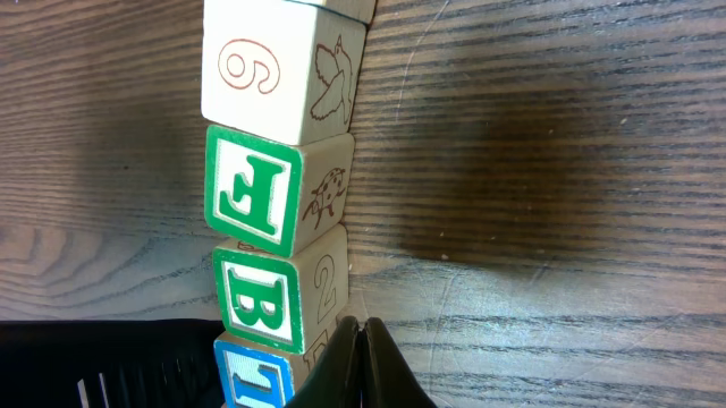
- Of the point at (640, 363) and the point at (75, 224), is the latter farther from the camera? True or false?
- True.
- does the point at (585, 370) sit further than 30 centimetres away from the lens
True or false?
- False.
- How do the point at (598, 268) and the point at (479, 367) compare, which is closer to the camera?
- The point at (598, 268).
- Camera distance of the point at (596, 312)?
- 9.8 centimetres.
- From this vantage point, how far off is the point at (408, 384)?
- 6.1 centimetres.
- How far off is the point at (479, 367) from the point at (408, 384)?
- 6.8 centimetres.
